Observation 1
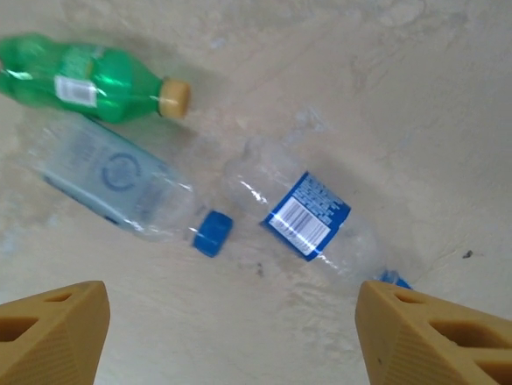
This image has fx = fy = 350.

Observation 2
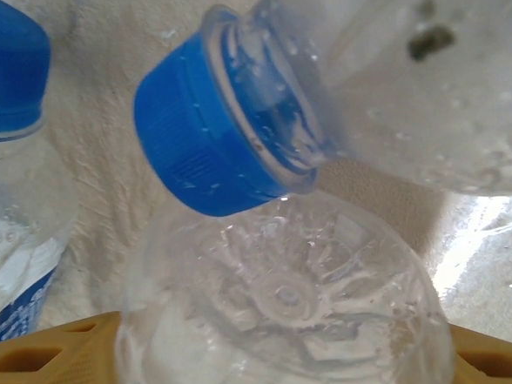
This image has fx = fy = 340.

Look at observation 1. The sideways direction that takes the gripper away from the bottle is right.
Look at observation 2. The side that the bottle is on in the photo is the left.
